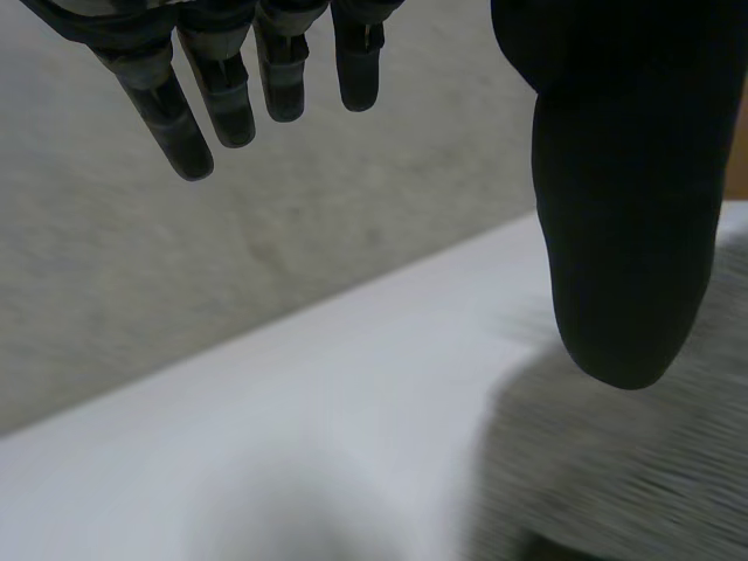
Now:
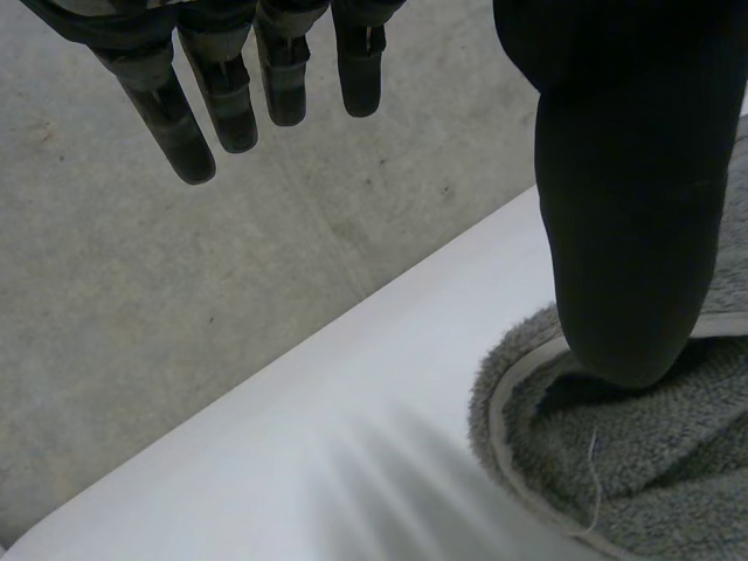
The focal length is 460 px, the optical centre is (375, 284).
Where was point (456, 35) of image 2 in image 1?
[412, 89]
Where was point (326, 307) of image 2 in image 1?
[226, 326]
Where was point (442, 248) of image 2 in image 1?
[355, 289]
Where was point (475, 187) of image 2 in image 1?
[399, 237]
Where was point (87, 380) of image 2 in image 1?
out of view
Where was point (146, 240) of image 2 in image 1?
[40, 221]
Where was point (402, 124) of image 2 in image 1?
[342, 161]
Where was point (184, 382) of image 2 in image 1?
[50, 379]
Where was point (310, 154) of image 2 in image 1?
[242, 170]
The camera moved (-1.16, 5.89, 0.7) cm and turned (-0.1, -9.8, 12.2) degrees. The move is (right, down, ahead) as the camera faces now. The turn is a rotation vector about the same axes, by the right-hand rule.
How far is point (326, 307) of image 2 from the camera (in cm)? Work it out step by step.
Match in image 1: (226, 326)
Lens distortion: small
With the camera's turn undone = (226, 326) rotated by (0.1, 9.8, -12.2) degrees = (320, 345)
Disparity in y = 345 - 307 = 38 px
Pixels from centre = 345 - 284 = 61 px
Depth = (focal length · move down - pixels from centre · move ahead) / disparity = (460 · 5.89 - 61 · 0.7) / 38 = (2709.4 - 42.7) / 38 = 2666.7 / 38 = 70.2 cm
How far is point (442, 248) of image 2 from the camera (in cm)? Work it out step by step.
Match in image 1: (355, 289)
Lens distortion: small
With the camera's turn undone = (355, 289) rotated by (0.1, 9.8, -12.2) degrees = (435, 284)
Disparity in y = 284 - 248 = 36 px
Pixels from centre = 284 - 284 = 0 px
Depth = (focal length · move down - pixels from centre · move ahead) / disparity = (460 · 5.89 - 0 · 0.7) / 36 = (2709.4 - 0) / 36 = 2709.4 / 36 = 75.3 cm
